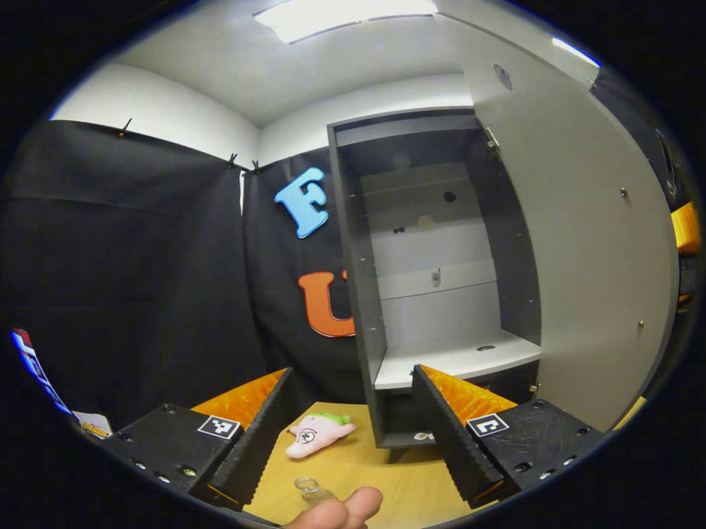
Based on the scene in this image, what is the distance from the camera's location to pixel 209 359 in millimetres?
717

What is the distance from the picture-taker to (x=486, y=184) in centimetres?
51.1

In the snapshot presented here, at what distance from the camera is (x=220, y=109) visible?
1373 millimetres

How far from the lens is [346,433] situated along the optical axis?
1.653 feet

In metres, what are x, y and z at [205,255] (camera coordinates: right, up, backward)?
(-0.599, 0.044, -0.820)

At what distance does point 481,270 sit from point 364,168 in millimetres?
478

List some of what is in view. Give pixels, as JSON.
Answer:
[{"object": "table", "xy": [404, 485]}]

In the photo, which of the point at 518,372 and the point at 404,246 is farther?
the point at 404,246

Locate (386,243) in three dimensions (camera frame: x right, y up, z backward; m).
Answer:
(0.097, 0.069, -0.673)

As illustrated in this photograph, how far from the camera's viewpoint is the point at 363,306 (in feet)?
1.366

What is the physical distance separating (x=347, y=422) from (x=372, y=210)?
75.0cm

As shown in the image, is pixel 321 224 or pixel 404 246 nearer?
pixel 404 246

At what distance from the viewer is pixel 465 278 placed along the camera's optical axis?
1.975 feet

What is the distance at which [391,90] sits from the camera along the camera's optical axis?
5.082 feet

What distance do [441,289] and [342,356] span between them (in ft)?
1.557

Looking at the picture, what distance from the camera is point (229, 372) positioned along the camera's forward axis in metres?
0.760

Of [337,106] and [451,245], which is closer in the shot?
[451,245]

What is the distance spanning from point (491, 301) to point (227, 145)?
6.707ft
